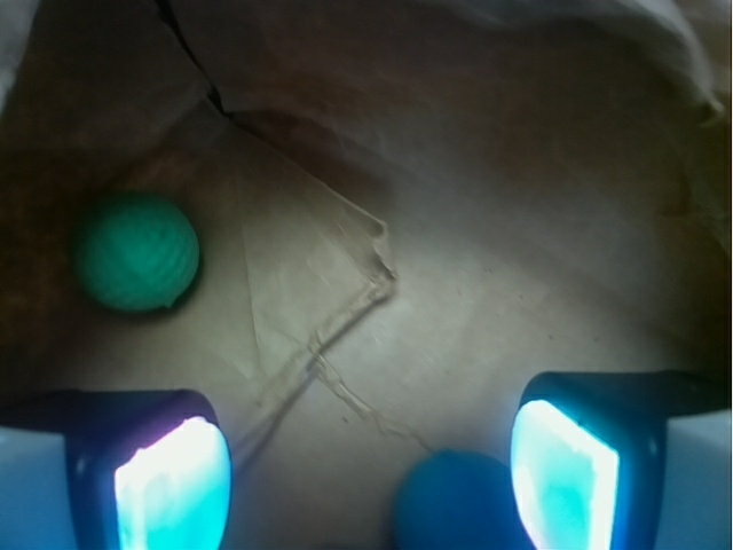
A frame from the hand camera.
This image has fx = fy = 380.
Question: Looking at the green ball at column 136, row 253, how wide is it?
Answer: roughly 0.038 metres

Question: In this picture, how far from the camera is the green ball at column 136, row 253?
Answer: roughly 0.113 metres

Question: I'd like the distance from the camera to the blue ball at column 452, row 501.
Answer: roughly 0.116 metres

